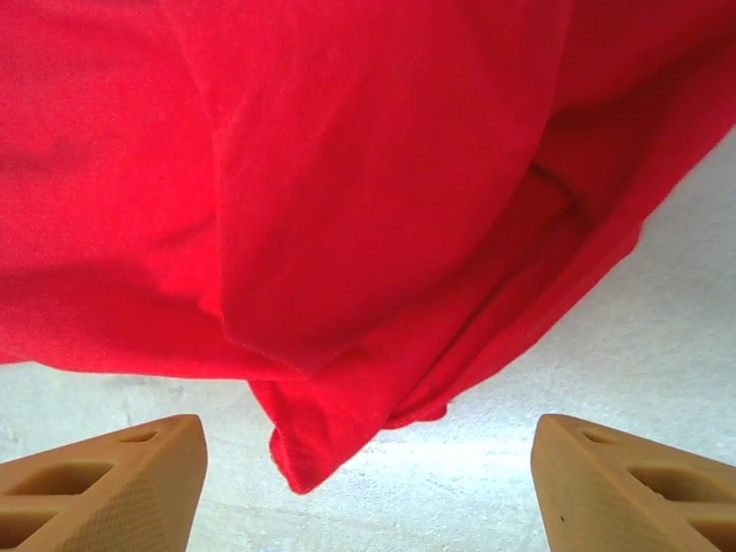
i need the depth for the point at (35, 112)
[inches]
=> 8.0 in.
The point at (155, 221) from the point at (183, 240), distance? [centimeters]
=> 1.6 cm.
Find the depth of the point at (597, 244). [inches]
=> 4.3 in.
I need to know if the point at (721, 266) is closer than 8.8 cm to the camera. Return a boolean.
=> False
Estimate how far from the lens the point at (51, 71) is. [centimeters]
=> 19.7 cm.
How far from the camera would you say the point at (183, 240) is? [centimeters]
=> 17.6 cm.
